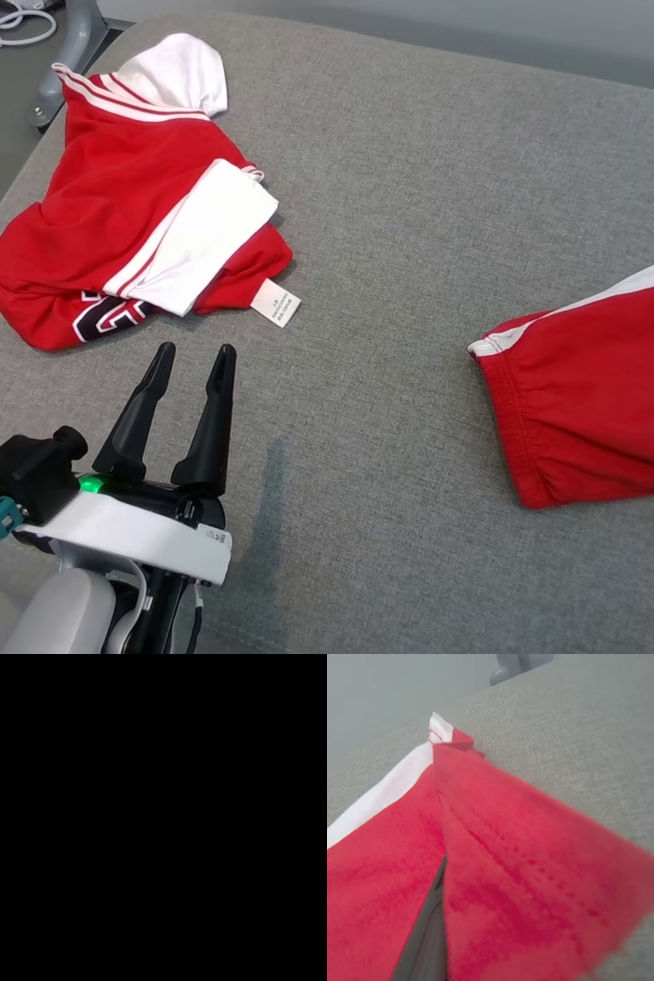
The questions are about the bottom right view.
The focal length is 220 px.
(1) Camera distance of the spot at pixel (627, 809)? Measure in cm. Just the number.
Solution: 8.6
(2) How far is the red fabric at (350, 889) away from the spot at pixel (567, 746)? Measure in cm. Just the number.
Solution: 12.6
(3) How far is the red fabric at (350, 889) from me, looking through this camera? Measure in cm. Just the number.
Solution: 10.1
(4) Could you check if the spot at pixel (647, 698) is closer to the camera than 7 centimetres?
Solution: no
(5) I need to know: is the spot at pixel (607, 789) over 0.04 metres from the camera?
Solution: yes
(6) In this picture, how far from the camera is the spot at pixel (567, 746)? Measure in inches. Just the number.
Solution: 4.4
